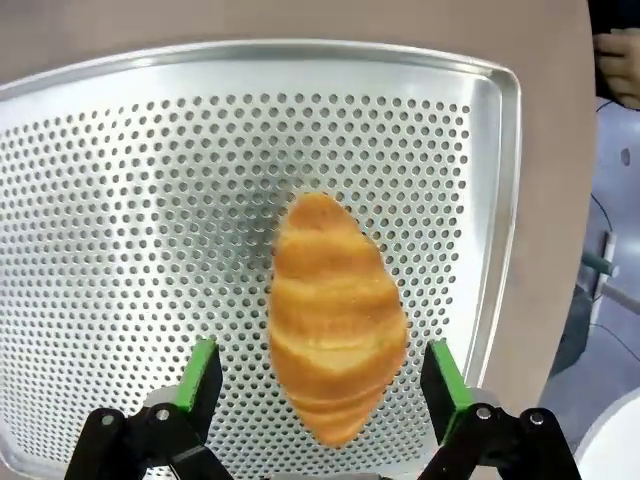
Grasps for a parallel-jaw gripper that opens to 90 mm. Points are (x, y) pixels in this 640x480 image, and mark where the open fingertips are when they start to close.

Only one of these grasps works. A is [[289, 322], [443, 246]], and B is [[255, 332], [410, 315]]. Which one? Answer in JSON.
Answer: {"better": "B", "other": "finger_hits_object"}

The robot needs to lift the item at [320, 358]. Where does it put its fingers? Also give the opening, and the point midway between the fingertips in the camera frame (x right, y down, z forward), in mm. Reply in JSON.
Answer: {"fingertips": [[249, 342], [414, 331]], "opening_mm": 86, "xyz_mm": [7, 46, 179]}

